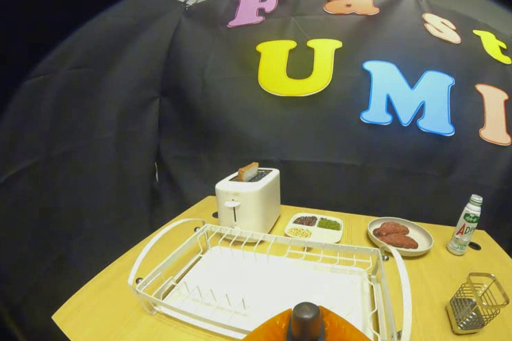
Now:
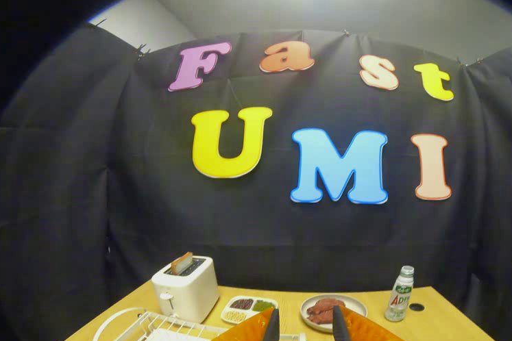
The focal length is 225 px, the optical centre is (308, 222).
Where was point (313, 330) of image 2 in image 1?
[381, 249]
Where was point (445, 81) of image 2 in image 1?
[502, 49]
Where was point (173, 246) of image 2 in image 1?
[232, 163]
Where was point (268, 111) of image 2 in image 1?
[338, 43]
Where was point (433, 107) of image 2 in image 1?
[494, 66]
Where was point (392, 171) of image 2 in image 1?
[458, 110]
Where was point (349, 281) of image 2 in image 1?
[410, 211]
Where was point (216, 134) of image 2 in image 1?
[284, 59]
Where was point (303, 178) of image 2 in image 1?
[374, 102]
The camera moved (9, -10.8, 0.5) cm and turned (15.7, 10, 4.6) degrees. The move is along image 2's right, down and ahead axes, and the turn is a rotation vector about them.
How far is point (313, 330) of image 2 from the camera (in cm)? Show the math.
In image 1: (381, 249)
Lens distortion: too large to triangulate
Depth ≈ 52.7 cm
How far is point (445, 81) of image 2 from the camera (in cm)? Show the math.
In image 1: (502, 49)
Lens distortion: too large to triangulate
Depth ≈ 71.8 cm
